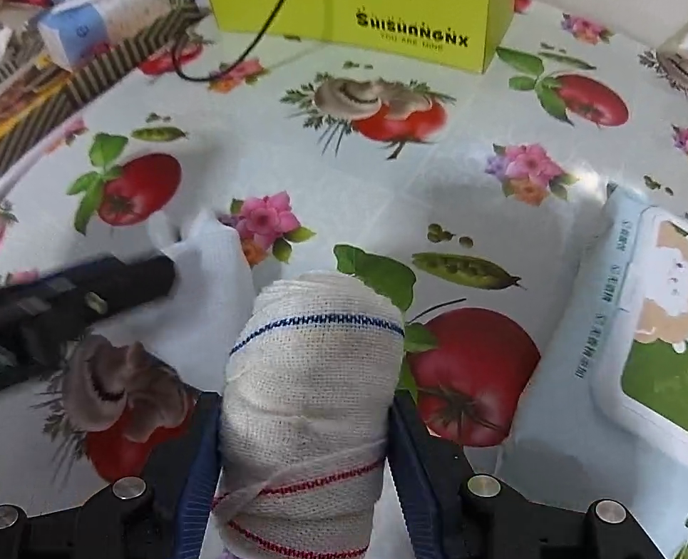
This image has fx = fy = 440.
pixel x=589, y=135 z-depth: 26.9 centimeters
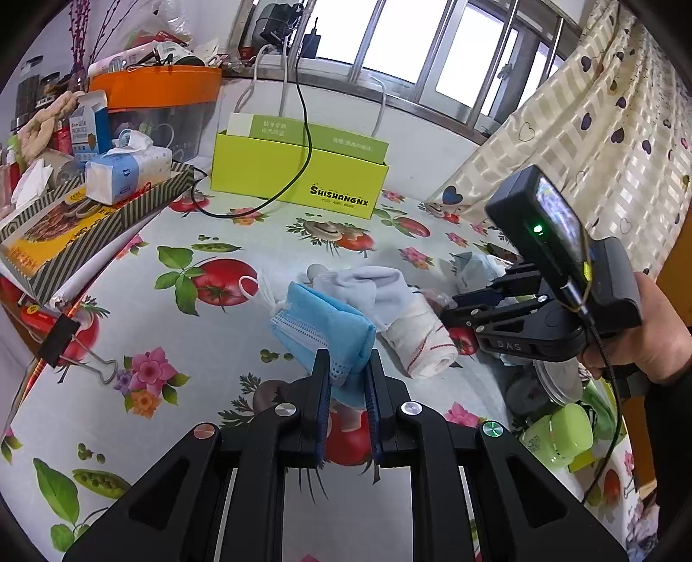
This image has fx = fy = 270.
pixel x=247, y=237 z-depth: 29.8 centimeters
